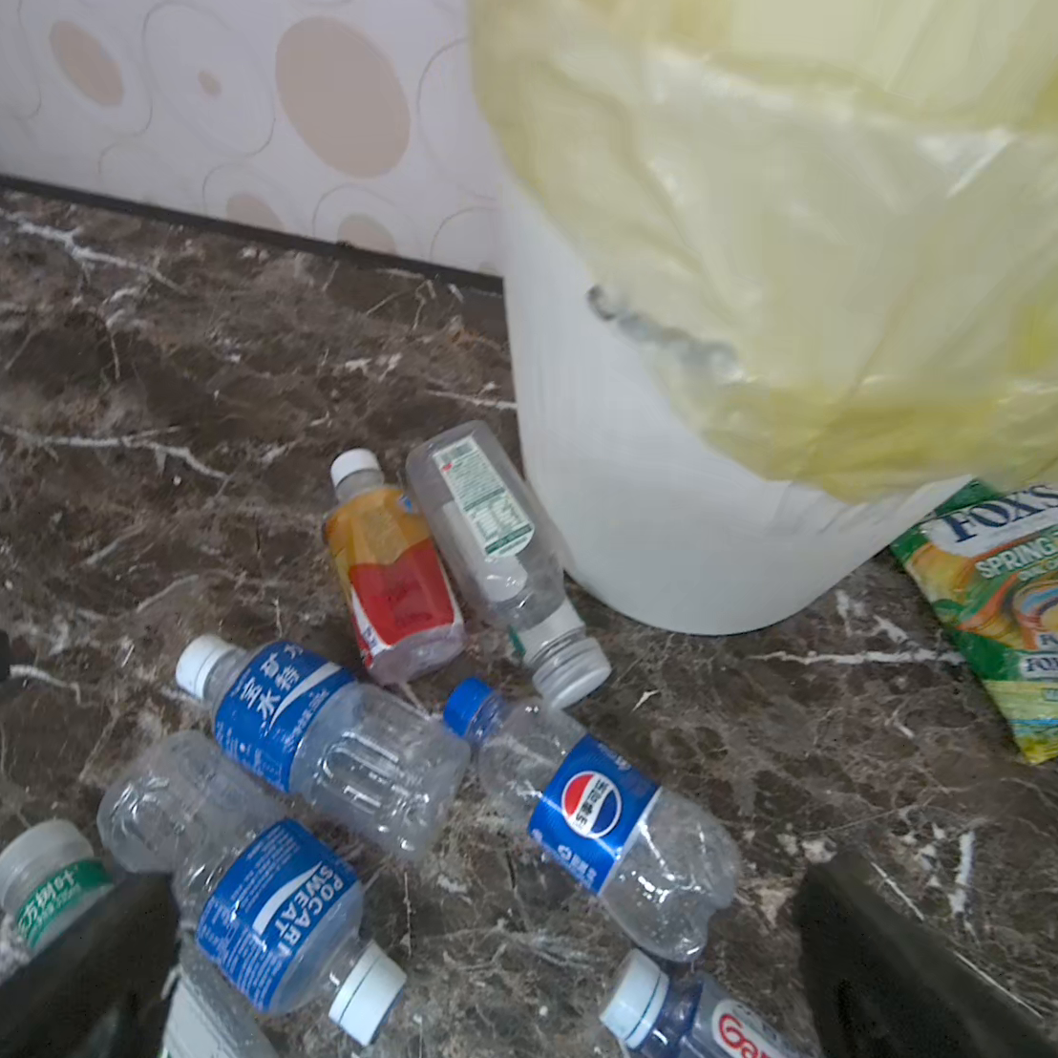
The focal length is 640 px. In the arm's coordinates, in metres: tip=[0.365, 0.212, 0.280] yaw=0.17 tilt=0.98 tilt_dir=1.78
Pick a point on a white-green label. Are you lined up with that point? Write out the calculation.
White-green label: pixel (490, 508)
Spot straight below the gripper: (512, 913)
Error right in the image ≈ -0.006 m
Error up in the image ≈ 0.186 m
Image right, in the arm's axes = (cos(yaw), sin(yaw)) = (cos(0.17), sin(0.17)) = (0.986, 0.169)
Image up, in the arm's axes = (-sin(yaw), cos(yaw)) = (-0.169, 0.986)
Move = error right × image right + error up × image up = -0.006 × (0.986, 0.169) + 0.186 × (-0.169, 0.986) = (-0.037, 0.182) m
New position = tip + move = (0.365, 0.212) + (-0.037, 0.182) = (0.328, 0.394) m
Length of the move = √((-0.037)² + 0.182²) = 0.186 m
Lined up (within 0.02 m)? 0.186 ≥ 0.02, so no
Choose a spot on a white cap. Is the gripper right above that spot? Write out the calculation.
White cap: pixel (375, 982)
Spot straight below the gripper: (512, 913)
Error right in the image ≈ -0.059 m
Error up in the image ≈ -0.024 m
Image right, in the arm's axes = (cos(yaw), sin(yaw)) = (cos(0.17), sin(0.17)) = (0.986, 0.169)
Image up, in the arm's axes = (-sin(yaw), cos(yaw)) = (-0.169, 0.986)
Move = error right × image right + error up × image up = -0.059 × (0.986, 0.169) + (-0.024) × (-0.169, 0.986) = (-0.054, -0.034) m
New position = tip + move = (0.365, 0.212) + (-0.054, -0.034) = (0.311, 0.178) m
Length of the move = √((-0.054)² + (-0.034)²) = 0.064 m
Lined up (within 0.02 m)? 0.064 ≥ 0.02, so no
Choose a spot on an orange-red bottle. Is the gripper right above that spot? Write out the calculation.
Orange-red bottle: pixel (388, 568)
Spot straight below the gripper: (512, 913)
Error right in the image ≈ -0.062 m
Error up in the image ≈ 0.153 m
Image right, in the arm's axes = (cos(yaw), sin(yaw)) = (cos(0.17), sin(0.17)) = (0.986, 0.169)
Image up, in the arm's axes = (-sin(yaw), cos(yaw)) = (-0.169, 0.986)
Move = error right × image right + error up × image up = -0.062 × (0.986, 0.169) + 0.153 × (-0.169, 0.986) = (-0.087, 0.140) m
New position = tip + move = (0.365, 0.212) + (-0.087, 0.140) = (0.278, 0.352) m
Length of the move = √((-0.087)² + 0.140²) = 0.165 m
Lined up (within 0.02 m)? 0.165 ≥ 0.02, so no
